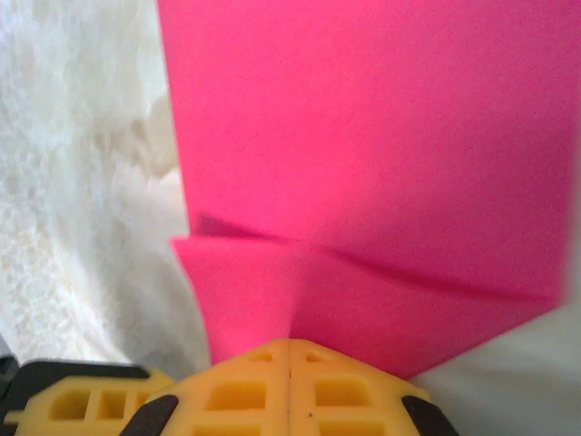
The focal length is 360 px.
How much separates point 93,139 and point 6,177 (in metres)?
0.180

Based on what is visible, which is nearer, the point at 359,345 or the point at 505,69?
the point at 505,69

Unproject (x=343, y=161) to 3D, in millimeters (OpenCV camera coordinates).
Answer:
(11, -12, 71)

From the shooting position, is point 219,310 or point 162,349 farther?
point 162,349

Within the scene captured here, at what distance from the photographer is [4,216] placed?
30.5cm

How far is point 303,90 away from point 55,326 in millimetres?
277

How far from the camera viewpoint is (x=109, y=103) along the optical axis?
0.136 m

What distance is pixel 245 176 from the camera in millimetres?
92

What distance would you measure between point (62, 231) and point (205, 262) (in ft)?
0.478

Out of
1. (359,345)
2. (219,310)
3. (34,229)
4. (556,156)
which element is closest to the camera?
(556,156)

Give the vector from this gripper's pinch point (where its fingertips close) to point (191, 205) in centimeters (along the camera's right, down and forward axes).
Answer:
(-3.2, -4.0, 1.9)

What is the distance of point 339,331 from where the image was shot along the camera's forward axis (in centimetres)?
8.0

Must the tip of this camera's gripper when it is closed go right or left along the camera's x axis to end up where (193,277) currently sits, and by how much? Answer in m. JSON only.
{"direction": "left", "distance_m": 0.032}

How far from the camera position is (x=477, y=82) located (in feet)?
0.179

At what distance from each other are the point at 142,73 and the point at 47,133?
110 millimetres

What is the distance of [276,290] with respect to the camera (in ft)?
0.294

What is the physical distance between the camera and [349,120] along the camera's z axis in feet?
0.229

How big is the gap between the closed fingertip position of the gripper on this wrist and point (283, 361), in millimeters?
18

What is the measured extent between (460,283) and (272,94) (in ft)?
0.183

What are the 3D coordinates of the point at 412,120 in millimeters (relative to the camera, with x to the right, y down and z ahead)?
(21, -18, 62)

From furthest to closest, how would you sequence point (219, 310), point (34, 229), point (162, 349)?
point (34, 229)
point (162, 349)
point (219, 310)

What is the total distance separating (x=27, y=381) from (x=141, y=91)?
0.097 m

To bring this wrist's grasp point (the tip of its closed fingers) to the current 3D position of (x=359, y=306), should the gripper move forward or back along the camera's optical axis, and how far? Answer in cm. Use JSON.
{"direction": "back", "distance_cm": 1.8}

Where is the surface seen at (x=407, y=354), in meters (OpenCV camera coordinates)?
(0.023, 0.026, 0.070)

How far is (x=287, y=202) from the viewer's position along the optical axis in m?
0.083

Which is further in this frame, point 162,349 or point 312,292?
point 162,349

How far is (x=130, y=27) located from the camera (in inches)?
4.56
